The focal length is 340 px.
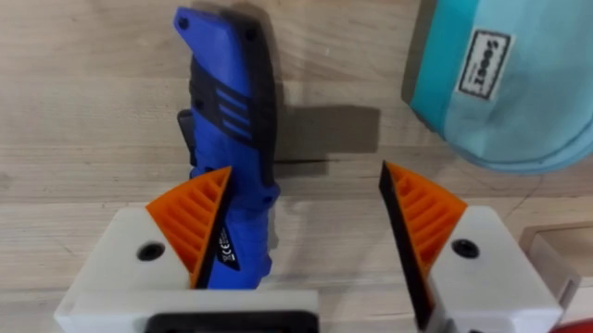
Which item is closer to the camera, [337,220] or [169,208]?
[169,208]

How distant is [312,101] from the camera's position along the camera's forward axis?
223 millimetres

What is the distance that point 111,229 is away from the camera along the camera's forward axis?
123 millimetres

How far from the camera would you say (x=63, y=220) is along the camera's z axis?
251 millimetres

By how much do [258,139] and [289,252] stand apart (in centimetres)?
14.9

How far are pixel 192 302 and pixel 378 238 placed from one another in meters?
0.22

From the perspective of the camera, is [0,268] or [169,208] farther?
[0,268]

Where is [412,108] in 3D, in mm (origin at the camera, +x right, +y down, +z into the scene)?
(73, -35, 222)

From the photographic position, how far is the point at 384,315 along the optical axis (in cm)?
33.6

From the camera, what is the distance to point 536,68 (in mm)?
161

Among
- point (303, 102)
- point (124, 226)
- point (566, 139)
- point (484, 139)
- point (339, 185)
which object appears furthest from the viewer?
point (339, 185)

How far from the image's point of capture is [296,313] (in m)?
0.09

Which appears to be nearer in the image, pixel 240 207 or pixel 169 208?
pixel 169 208

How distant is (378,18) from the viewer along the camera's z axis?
20.2 cm

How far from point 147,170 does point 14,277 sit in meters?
0.15

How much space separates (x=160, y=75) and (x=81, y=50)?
45 millimetres

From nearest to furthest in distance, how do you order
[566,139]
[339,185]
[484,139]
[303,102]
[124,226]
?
[124,226], [566,139], [484,139], [303,102], [339,185]

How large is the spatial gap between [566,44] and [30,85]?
28.5 cm

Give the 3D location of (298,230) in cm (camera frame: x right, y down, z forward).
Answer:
(-0.1, 5.6, 27.5)

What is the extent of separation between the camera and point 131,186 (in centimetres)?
24.2

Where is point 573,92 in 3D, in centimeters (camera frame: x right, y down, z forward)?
(12.1, -3.1, 15.0)

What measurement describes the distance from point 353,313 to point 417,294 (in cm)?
23.6

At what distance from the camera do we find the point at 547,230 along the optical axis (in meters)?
0.30
